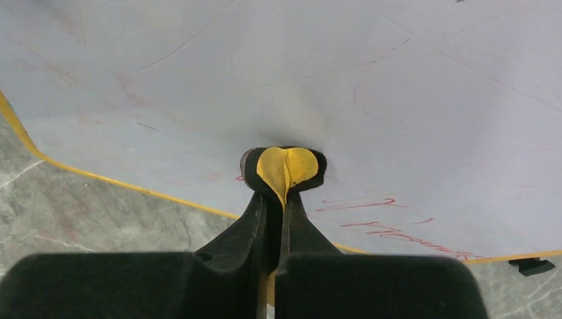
- Which one's nearer, the black clip at 532,266 or the spot at 305,219?
- The spot at 305,219
- Report the depth value at the spot at 1,182.
- 24.8 cm
- What depth does the camera see the spot at 13,252 at?
- 25.6 cm
- How far does the spot at 192,211 lie from the point of view of this shot?
- 27.5 cm
